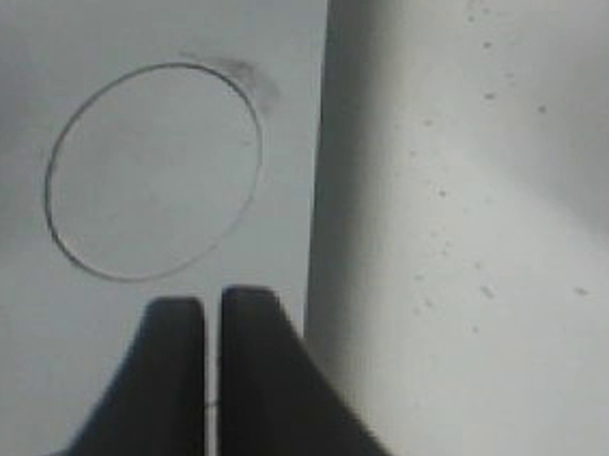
open gripper how much for the round button (cm)?

Roughly 3.3cm.

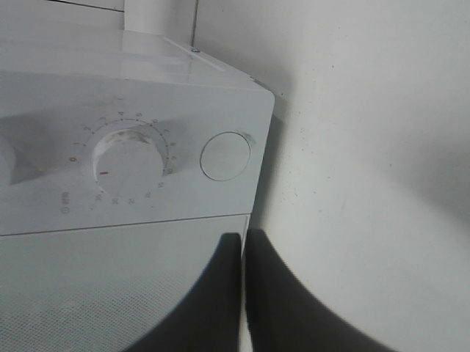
open gripper how much for the button (cm)?

Roughly 3.4cm.

